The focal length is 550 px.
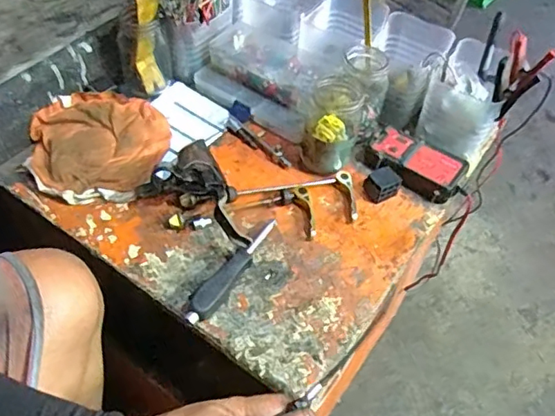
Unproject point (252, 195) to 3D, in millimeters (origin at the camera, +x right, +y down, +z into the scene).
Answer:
(-28, -14, 617)

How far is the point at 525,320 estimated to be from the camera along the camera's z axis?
109.8cm

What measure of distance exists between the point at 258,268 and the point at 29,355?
0.23m

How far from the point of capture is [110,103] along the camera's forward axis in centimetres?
67.9

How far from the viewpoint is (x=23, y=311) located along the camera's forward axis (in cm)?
43.0

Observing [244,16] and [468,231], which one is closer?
[244,16]

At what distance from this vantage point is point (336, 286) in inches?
22.06

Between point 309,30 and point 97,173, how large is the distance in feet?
1.07

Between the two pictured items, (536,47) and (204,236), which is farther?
(536,47)

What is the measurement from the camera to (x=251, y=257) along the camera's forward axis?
559 mm

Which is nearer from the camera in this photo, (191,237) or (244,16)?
(191,237)

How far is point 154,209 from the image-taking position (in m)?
0.61

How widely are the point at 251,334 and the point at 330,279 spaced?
0.10 meters

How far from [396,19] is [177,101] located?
0.992ft

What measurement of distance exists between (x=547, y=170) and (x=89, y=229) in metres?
1.16

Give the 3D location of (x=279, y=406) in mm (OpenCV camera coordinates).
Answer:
(1, 145, 404)

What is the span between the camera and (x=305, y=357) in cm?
50.8

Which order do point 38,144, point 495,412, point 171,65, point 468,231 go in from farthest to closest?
point 468,231
point 495,412
point 171,65
point 38,144

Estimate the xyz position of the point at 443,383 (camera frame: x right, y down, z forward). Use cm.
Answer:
(29.5, 31.4, 100.7)

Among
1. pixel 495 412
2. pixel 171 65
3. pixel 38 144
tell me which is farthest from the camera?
pixel 495 412

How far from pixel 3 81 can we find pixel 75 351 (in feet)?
1.10

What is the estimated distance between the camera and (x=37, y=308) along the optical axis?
43.7 cm

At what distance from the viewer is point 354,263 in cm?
58.0
